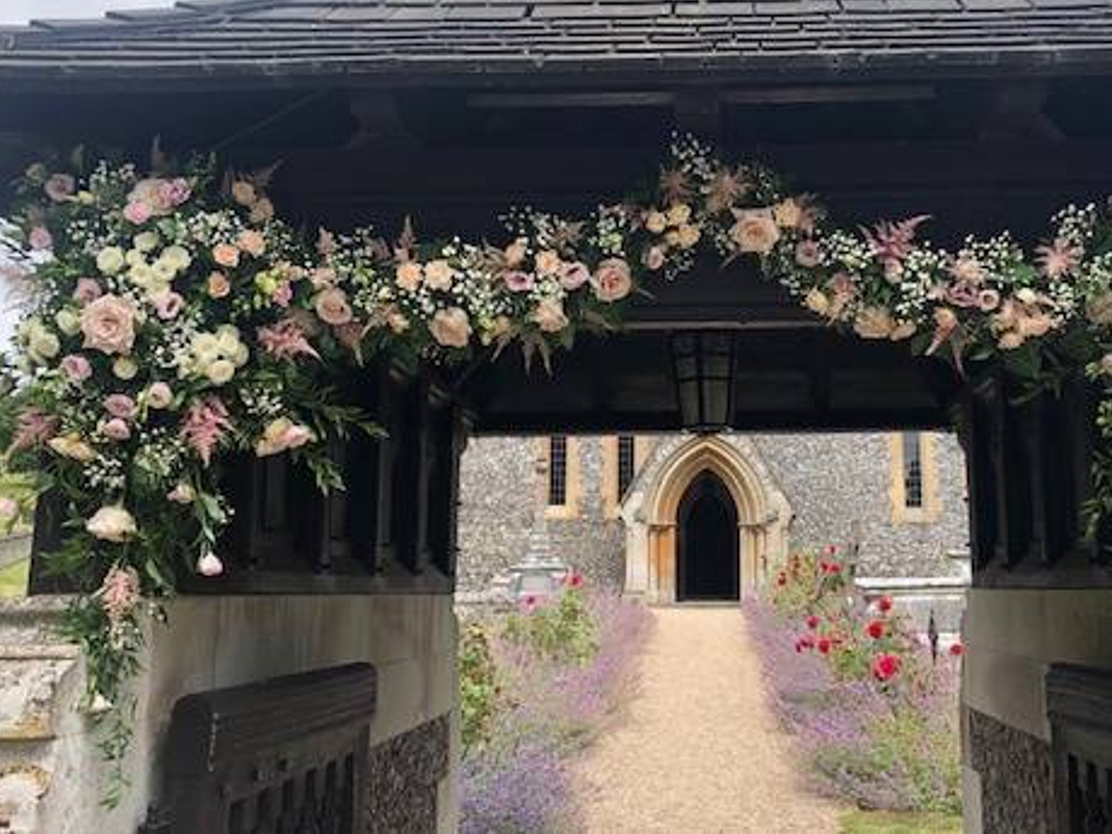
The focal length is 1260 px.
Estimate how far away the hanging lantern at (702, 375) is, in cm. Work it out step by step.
Endpoints: (702, 330), (704, 434)
Physical size: about 39.1 cm
Size in the image = sqrt((704 - 702)^2 + (434 - 330)^2) = 104 px
Depth = focal length * physical size / size in the image = 1260 * 39.1 / 104 = 473.7 cm
